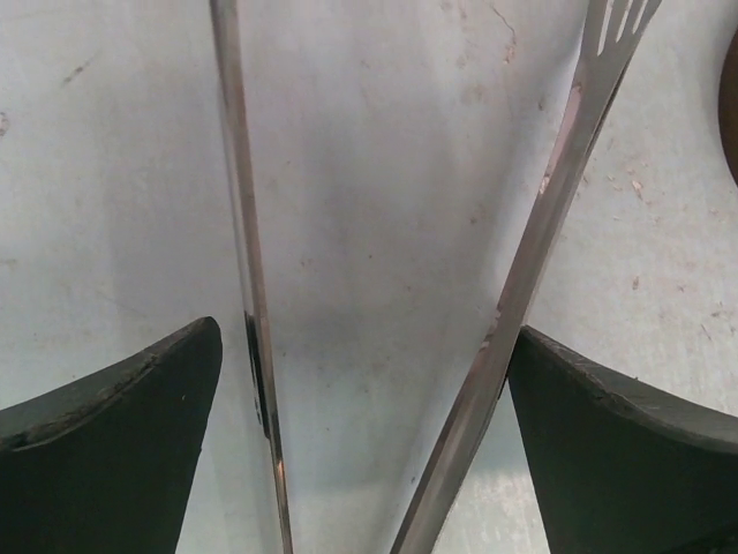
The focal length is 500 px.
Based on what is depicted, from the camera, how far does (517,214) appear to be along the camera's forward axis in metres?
0.153

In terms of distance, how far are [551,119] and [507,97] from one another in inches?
0.59

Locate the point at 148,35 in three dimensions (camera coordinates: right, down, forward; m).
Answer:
(-0.072, -0.078, 0.159)

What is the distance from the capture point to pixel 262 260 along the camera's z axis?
15.7cm

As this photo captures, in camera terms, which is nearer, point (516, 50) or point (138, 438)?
point (138, 438)

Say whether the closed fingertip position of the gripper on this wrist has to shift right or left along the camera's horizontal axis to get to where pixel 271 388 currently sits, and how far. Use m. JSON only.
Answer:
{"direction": "left", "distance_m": 0.028}

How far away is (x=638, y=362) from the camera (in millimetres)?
152

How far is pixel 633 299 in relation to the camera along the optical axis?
15.2 cm

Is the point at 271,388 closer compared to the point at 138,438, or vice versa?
the point at 138,438

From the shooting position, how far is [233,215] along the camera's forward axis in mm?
158

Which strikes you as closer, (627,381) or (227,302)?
(627,381)

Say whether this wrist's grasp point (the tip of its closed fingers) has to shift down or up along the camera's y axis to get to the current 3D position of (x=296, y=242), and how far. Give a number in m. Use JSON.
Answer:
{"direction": "up", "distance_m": 0.029}

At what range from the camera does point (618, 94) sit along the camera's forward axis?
15.2 cm

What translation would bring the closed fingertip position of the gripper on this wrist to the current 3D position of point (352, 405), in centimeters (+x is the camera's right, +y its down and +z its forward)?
(-0.2, 2.2, 0.7)

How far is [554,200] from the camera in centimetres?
15.3

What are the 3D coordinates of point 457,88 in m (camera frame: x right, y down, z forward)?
(0.027, -0.059, 0.154)

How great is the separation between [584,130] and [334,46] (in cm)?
8.2

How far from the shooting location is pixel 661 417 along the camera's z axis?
8.2 cm

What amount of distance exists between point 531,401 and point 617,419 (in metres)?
0.044

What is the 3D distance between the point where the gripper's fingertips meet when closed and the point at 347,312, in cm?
1.0

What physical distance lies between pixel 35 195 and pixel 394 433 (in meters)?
0.141

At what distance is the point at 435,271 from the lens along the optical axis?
15.5 centimetres

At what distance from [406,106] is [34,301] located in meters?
0.137

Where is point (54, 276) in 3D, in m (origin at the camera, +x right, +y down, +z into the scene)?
(-0.103, 0.000, 0.161)

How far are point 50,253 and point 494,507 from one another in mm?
165
